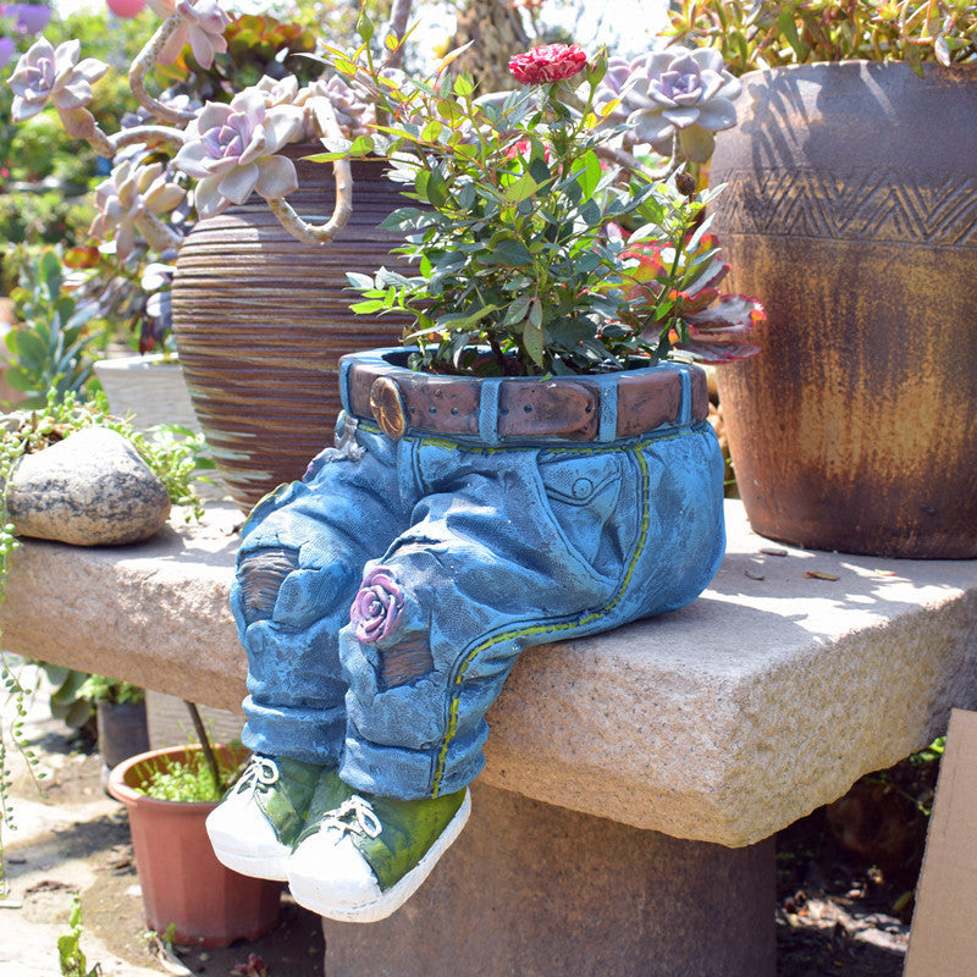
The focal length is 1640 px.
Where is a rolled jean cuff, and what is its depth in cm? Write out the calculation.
Position in the image: (406, 769)
Opposite edges: (340, 769), (480, 769)
Size in pixels = 480 − 340 = 140 px
Real size ≈ 7.8 cm
Distance = focal length × real size ÷ size in pixels = 1640 × 7.8 ÷ 140 = 91.4 cm
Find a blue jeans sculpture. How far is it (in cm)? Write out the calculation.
Position in the image: (436, 613)
Opposite edges: (221, 857), (666, 364)
Size in pixels = √((666 − 221)² + (857 − 364)²) = 664 px
Real size ≈ 38.9 cm
Distance = focal length × real size ÷ size in pixels = 1640 × 38.9 ÷ 664 = 96.1 cm
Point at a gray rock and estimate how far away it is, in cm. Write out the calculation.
Position in the image: (87, 492)
Opposite edges: (7, 489), (167, 495)
Size in pixels = √((167 − 7)² + (495 − 489)²) = 160 px
Real size ≈ 12.4 cm
Distance = focal length × real size ÷ size in pixels = 1640 × 12.4 ÷ 160 = 127.1 cm
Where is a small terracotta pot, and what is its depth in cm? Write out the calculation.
Position in the image: (187, 865)
Opposite edges: (123, 762), (233, 940)
Size in pixels = √((233 − 123)² + (940 − 762)²) = 209 px
Real size ≈ 17.0 cm
Distance = focal length × real size ÷ size in pixels = 1640 × 17.0 ÷ 209 = 133.4 cm
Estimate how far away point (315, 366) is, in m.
1.220
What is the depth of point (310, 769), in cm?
97.3
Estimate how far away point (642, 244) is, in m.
1.042
